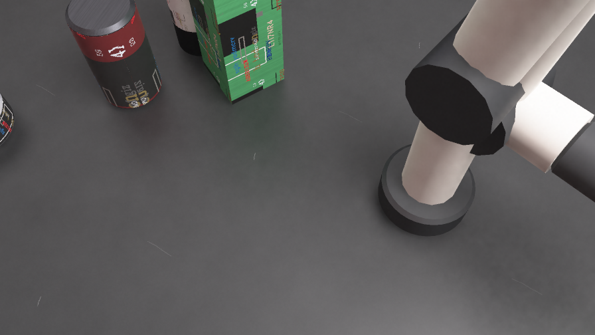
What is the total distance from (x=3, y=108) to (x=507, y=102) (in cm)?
49.6

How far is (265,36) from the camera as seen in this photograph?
546mm

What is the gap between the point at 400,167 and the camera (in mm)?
523

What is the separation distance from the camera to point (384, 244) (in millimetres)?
521

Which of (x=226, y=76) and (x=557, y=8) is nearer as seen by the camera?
(x=557, y=8)

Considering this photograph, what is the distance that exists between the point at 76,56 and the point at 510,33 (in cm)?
51.2

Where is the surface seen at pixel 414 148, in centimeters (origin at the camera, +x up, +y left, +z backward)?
(1.6, -10.0, -46.0)

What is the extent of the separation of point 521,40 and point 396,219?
9.74 inches

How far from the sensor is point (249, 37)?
0.53 meters

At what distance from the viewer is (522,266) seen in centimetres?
51.0

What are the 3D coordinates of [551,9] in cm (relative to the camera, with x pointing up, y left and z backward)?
(8.2, -13.2, -28.0)

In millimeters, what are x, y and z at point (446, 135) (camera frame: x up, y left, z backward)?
(23, -107, -387)

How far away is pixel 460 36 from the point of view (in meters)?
0.34

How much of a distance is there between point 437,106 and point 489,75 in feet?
0.14

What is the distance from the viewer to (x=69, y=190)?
0.55 meters

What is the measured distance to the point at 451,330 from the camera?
48.1 centimetres

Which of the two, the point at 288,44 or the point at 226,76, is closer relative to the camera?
the point at 226,76

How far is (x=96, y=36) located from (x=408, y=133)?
32.9 centimetres

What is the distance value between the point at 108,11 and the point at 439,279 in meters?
0.40

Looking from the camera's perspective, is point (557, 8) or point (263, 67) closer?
point (557, 8)

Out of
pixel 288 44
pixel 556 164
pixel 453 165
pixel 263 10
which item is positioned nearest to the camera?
pixel 556 164

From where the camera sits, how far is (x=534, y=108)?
37.9 centimetres

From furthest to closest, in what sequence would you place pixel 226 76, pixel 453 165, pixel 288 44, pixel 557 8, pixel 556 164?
1. pixel 288 44
2. pixel 226 76
3. pixel 453 165
4. pixel 556 164
5. pixel 557 8
